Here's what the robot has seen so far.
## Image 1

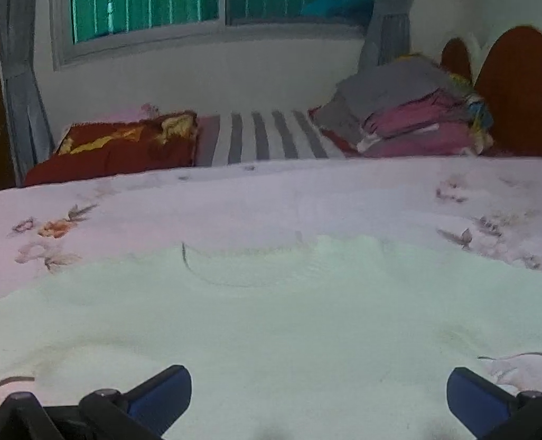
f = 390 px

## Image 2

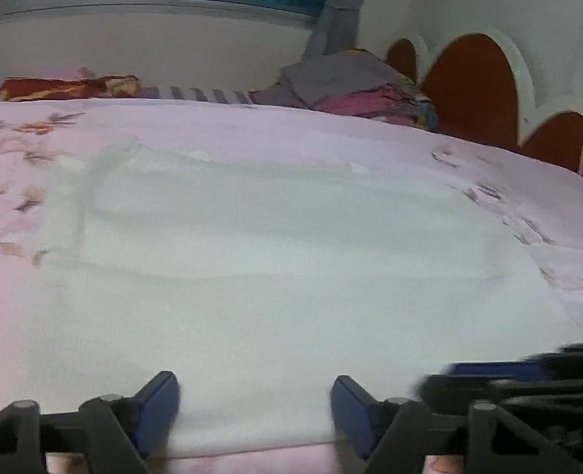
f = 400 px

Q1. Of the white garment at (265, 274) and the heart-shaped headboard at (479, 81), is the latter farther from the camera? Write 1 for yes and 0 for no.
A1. 1

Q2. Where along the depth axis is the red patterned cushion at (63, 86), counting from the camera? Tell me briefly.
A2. About 1.18 m.

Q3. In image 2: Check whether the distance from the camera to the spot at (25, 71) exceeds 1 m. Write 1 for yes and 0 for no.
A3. 1

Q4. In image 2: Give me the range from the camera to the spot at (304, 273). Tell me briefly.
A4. It's about 0.24 m away.

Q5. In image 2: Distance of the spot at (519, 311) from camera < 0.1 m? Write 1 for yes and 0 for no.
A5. 0

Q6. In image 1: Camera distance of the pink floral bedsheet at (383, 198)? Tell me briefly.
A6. I'd say 0.50 m.

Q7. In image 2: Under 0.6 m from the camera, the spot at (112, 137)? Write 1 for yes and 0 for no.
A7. 1

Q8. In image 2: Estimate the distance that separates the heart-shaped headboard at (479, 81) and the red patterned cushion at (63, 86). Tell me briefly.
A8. I get 1.53 m.

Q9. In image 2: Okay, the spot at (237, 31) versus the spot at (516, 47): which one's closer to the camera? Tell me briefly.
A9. The spot at (516, 47) is closer.

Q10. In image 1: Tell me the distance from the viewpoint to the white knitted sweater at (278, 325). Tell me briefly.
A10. Its depth is about 0.31 m.

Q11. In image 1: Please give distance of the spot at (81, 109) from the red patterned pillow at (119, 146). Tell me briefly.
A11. I'd say 0.74 m.

